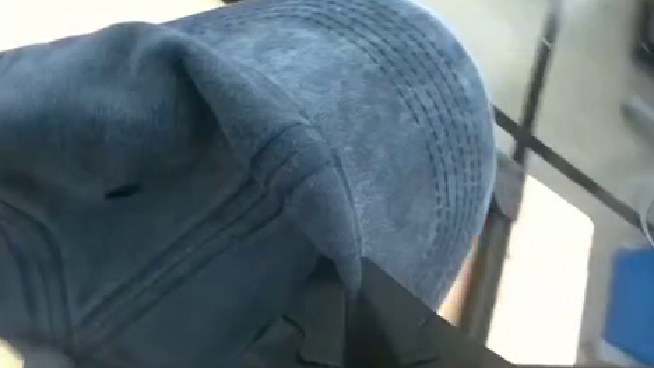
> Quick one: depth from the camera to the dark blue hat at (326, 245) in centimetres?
Around 9.8 centimetres.
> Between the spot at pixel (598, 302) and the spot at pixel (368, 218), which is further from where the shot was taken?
It's the spot at pixel (598, 302).
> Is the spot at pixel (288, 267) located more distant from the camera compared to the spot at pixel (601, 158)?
no
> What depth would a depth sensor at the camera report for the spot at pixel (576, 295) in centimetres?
45.5 centimetres from the camera.
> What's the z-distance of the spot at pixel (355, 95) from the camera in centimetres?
11.4 centimetres or so.
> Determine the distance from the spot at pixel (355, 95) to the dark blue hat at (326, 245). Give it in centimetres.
My estimate is 3.9 centimetres.
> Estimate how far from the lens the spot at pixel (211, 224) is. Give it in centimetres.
11.1 centimetres or so.
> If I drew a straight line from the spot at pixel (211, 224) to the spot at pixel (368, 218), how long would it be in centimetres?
Just about 3.8 centimetres.
